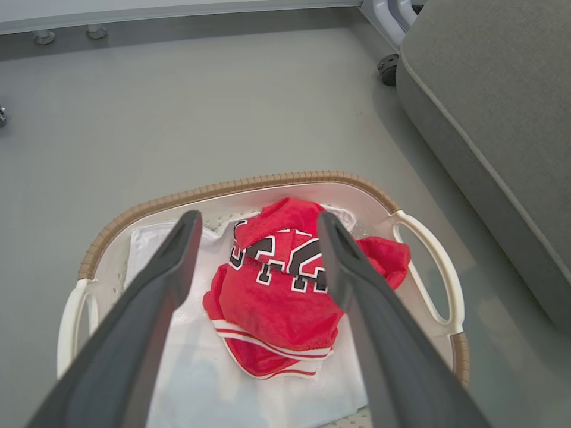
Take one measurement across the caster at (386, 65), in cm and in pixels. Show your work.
Actual size ≈ 5.7 cm
Opposite edges: (385, 84), (388, 55)
Apparent size = √((388 − 385)² + (84 − 55)²) = 29 px
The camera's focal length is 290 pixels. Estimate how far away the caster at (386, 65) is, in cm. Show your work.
Distance = focal length × actual size ÷ apparent size = 290 × 5.7 ÷ 29 = 57.0 cm
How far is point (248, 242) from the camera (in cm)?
25.1
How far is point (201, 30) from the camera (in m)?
0.598
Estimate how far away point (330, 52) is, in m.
0.623
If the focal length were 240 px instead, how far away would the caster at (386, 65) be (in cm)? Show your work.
Distance = focal length × actual size ÷ apparent size = 240 × 5.7 ÷ 29 = 47.2 cm
